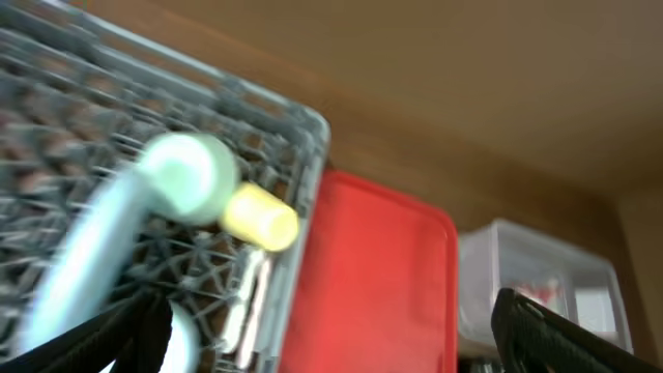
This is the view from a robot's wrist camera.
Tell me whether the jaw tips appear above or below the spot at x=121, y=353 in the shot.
above

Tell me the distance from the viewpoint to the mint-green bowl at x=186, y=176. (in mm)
378

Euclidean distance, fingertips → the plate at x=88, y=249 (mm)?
220

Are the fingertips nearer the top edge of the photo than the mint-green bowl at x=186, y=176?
no

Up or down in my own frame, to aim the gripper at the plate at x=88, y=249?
down

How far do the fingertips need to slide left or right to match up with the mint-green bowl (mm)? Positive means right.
-164

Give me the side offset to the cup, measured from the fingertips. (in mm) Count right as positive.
-82

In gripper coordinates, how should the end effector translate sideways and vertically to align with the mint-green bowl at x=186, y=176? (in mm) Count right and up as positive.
(-164, -83)

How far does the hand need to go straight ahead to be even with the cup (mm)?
265

